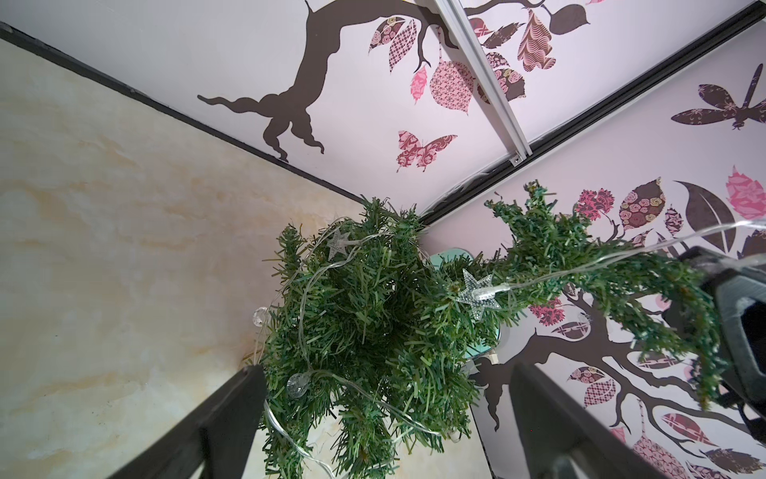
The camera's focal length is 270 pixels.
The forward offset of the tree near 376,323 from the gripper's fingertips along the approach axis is 9 centimetres.
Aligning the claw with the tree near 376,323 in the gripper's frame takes 1 centimetre to the left and 7 centimetres down.
